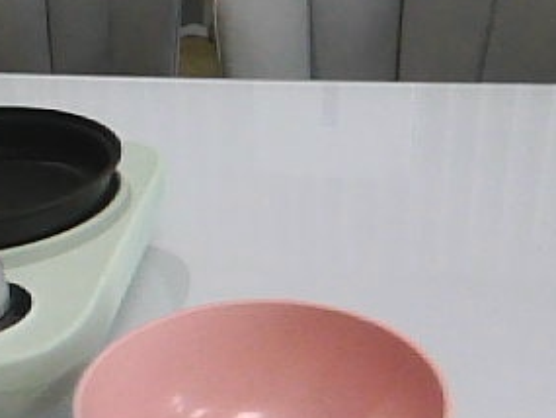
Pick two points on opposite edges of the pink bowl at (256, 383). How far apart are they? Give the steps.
Actual span ≈ 13.0 cm
Edge pixels: (75, 410), (447, 410)
Span in the image = 447 - 75 = 372 px
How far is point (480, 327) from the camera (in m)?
0.490
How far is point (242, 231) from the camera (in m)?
0.597
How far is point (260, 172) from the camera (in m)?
0.687
